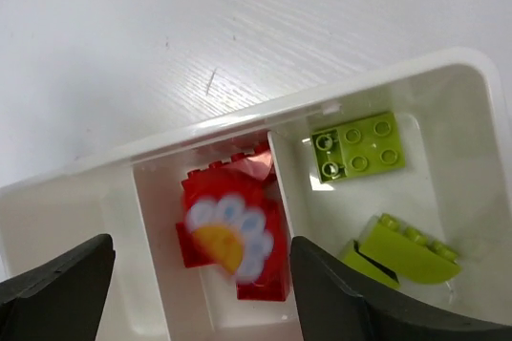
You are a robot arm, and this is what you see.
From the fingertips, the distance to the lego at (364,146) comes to 122 mm.
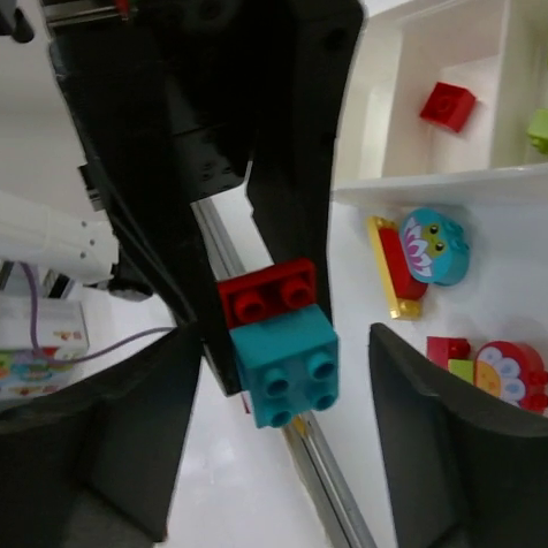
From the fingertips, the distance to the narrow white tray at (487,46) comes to 328 mm.
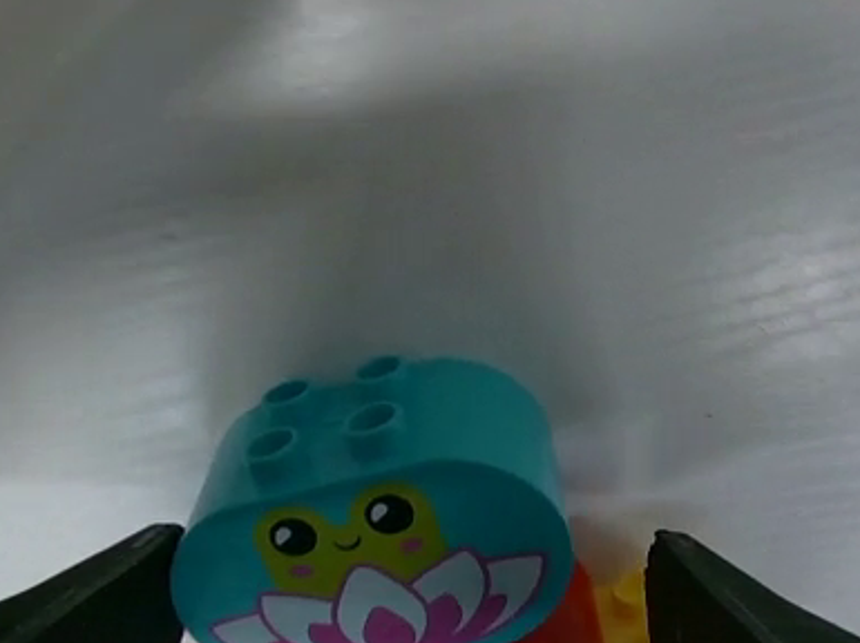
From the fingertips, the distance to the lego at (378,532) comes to 22 mm.
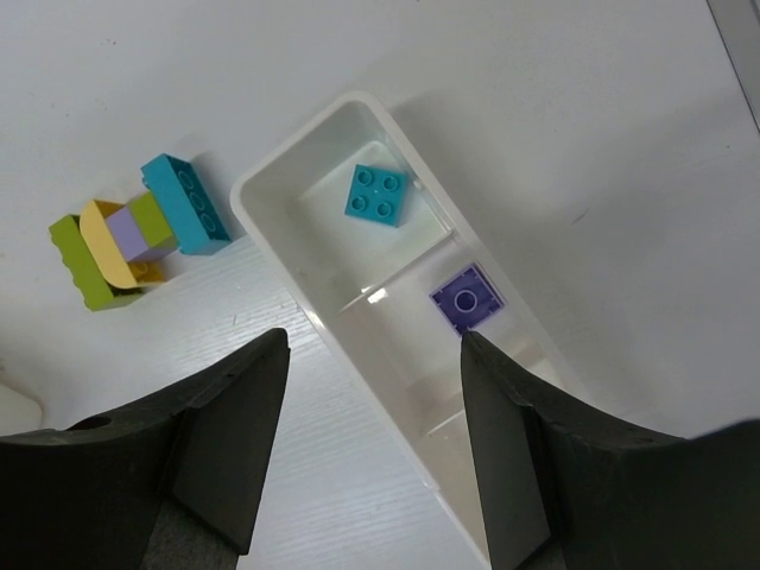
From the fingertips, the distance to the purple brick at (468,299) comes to 136 mm.
